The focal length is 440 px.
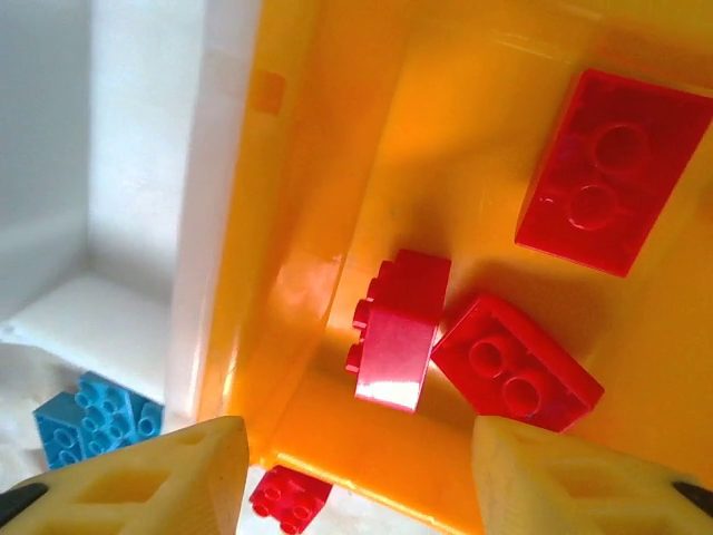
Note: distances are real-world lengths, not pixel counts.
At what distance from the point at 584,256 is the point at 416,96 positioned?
7.2cm

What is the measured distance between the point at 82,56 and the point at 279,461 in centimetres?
17.3

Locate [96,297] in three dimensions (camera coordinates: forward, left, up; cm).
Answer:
(19.6, 11.7, -1.1)

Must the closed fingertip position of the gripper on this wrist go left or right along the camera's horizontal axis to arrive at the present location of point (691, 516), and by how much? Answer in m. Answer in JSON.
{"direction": "right", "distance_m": 0.042}

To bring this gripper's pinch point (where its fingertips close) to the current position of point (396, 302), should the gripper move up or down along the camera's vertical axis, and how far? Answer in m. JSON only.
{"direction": "up", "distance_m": 0.026}

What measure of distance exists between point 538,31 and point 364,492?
0.16 metres

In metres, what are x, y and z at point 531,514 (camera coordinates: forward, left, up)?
(0.065, -0.026, -0.036)

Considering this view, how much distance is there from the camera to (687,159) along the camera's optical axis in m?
0.11

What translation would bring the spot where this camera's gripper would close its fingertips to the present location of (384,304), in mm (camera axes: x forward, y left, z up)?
(35, -8, 26)

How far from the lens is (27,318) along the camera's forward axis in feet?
0.58

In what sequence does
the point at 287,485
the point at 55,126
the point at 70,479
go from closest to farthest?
the point at 70,479
the point at 55,126
the point at 287,485

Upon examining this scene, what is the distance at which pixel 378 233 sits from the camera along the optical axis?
162mm

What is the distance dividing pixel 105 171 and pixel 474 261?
0.16 m

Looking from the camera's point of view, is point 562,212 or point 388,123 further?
point 388,123

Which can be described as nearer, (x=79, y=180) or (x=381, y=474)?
(x=381, y=474)

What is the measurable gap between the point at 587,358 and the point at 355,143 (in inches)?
4.41

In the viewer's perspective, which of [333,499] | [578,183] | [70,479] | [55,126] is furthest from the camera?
[333,499]

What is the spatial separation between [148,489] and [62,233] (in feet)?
0.50

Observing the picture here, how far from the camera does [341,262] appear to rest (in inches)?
6.55

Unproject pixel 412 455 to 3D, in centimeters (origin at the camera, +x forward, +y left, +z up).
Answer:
(16.7, -2.1, -7.0)

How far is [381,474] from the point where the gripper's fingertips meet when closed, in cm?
7.5

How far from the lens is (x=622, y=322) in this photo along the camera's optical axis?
0.487 feet

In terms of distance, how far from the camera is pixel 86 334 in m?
0.18

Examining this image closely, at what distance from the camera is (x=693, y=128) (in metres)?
0.10

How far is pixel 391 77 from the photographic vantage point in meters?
0.14

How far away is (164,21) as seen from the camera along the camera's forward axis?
0.16 meters

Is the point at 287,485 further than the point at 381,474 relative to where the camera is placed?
Yes
